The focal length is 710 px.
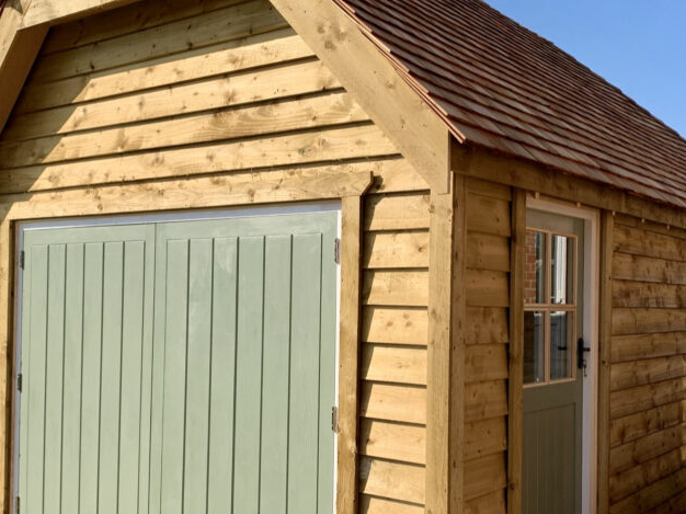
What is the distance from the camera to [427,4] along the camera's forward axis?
489 centimetres

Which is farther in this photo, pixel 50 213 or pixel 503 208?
pixel 50 213

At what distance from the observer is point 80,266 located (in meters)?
4.89

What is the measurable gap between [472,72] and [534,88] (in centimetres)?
107

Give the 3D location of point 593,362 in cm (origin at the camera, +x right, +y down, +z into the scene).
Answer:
(157, 66, 444)

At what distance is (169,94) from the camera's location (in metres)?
4.40

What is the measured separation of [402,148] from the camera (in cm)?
326

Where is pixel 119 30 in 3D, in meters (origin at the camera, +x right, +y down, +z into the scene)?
(-1.44, -1.46, 4.70)

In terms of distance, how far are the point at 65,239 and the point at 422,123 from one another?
117 inches

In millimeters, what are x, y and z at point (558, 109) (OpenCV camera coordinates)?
(1471, -1006, 4943)

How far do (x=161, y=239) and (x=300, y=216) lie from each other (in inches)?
44.4

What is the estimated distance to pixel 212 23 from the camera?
13.8 feet

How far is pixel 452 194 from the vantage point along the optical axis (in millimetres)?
3150

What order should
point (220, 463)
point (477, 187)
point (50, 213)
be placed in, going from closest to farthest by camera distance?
1. point (477, 187)
2. point (220, 463)
3. point (50, 213)

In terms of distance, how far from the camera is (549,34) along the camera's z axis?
8.36 meters

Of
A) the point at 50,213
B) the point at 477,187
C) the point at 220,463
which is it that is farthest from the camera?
the point at 50,213

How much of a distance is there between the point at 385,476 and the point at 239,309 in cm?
129

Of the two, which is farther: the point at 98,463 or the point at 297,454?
the point at 98,463

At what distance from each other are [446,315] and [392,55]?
1172 mm

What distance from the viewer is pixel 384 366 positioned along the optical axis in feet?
11.0

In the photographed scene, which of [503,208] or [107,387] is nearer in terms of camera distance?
[503,208]

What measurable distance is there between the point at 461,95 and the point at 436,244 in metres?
0.78

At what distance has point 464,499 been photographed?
10.3ft
